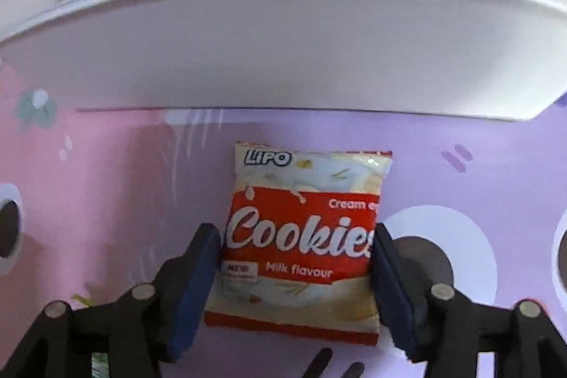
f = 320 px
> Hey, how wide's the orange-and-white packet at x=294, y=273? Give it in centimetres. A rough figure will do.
5cm.
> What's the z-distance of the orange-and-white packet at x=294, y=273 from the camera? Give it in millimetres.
107mm.
